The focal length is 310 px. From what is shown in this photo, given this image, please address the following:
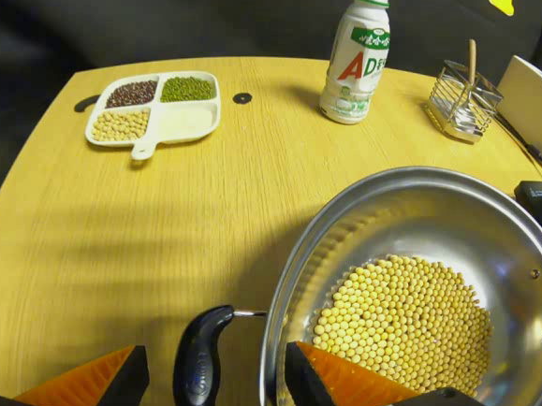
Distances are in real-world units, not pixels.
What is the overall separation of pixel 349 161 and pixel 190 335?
27.3cm

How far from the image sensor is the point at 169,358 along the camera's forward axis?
7.00 inches

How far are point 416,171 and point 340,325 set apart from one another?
142mm

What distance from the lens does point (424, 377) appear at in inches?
7.06

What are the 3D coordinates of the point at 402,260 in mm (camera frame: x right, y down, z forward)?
(120, 56, 248)

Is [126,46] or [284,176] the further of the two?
[126,46]

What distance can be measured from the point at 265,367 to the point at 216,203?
182 millimetres

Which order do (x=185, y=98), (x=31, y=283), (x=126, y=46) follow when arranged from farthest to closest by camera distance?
(x=126, y=46)
(x=185, y=98)
(x=31, y=283)

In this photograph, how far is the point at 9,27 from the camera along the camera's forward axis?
294mm

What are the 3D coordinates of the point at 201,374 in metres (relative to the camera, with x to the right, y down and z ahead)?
(-0.027, 0.087, 0.111)

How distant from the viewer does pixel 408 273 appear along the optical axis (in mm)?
242

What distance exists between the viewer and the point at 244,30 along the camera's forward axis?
1.612 feet

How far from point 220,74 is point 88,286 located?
0.40 meters

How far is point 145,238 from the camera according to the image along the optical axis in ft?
0.79

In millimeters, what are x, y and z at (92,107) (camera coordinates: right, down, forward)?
(-251, -164, 358)

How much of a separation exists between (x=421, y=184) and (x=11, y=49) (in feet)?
2.23

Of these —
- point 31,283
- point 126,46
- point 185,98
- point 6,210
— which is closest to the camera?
point 31,283

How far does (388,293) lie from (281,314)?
0.423 ft

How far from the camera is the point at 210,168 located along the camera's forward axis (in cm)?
30.0

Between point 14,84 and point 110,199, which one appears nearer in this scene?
point 110,199

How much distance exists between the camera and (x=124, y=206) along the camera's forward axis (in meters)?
0.26

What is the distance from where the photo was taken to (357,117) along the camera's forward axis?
36.7 cm

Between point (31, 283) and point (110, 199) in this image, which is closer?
point (31, 283)
